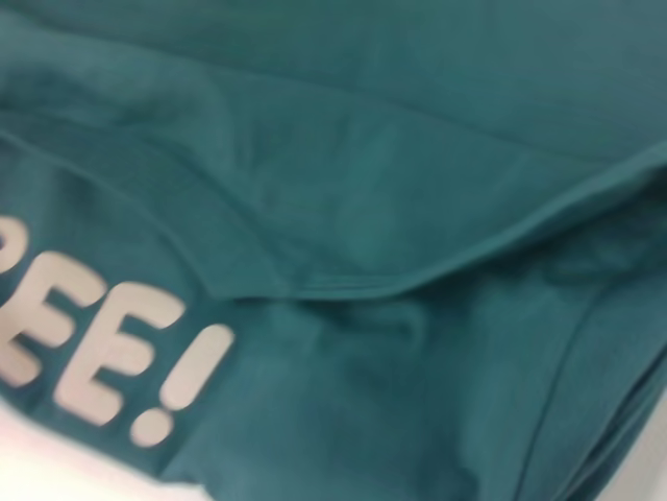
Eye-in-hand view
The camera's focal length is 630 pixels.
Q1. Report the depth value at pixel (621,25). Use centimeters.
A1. 26.5cm

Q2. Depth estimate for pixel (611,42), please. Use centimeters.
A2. 26.3cm

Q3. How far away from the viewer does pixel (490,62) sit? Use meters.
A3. 0.270m

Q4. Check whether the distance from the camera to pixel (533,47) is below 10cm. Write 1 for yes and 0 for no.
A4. 0

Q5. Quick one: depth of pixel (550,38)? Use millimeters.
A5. 269mm

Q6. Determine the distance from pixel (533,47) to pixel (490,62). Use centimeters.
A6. 1.9cm

